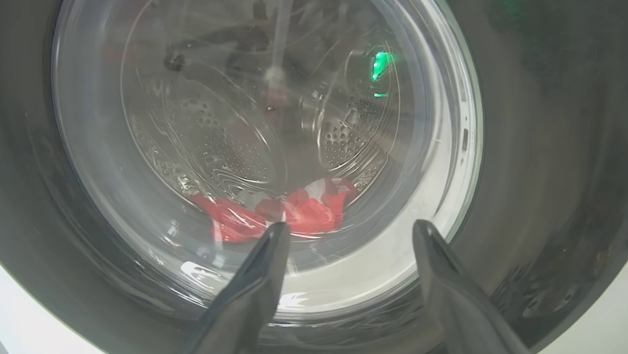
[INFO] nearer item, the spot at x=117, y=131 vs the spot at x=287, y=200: spot at x=117, y=131
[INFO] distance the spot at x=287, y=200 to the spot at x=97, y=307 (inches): 8
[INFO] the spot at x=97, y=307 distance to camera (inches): 12
